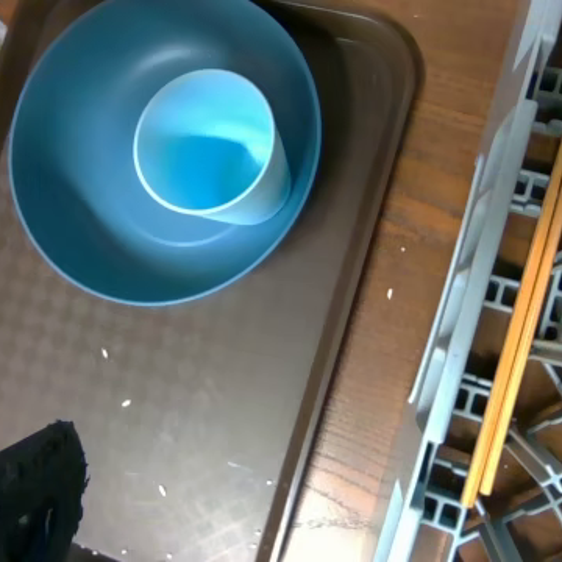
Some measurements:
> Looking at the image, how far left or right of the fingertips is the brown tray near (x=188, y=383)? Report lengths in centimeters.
9.2 cm to the left
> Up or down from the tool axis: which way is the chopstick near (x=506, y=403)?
down
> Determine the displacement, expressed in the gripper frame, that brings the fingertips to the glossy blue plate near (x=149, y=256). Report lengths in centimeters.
12.0 cm to the left, 5.9 cm down and 24.7 cm forward
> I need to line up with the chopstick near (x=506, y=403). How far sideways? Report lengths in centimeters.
8.4 cm to the right
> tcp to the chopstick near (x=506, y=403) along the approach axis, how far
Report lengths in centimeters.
11.8 cm
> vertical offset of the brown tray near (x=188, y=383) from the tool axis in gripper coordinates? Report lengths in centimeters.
13.4 cm down
